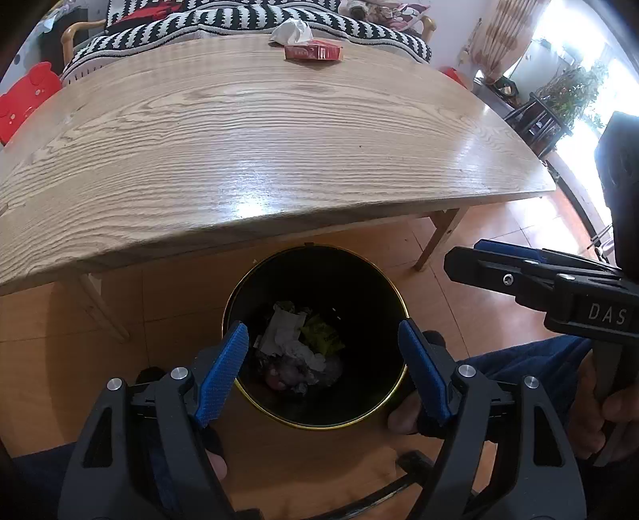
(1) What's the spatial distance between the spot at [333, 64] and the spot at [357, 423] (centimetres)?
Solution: roughly 68.1 cm
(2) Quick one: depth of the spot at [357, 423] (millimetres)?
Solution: The spot at [357, 423] sits about 450 mm away.
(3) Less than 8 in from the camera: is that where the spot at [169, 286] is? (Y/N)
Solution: N
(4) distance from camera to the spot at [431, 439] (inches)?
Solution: Around 17.7 in.
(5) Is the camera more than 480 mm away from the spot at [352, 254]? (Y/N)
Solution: N
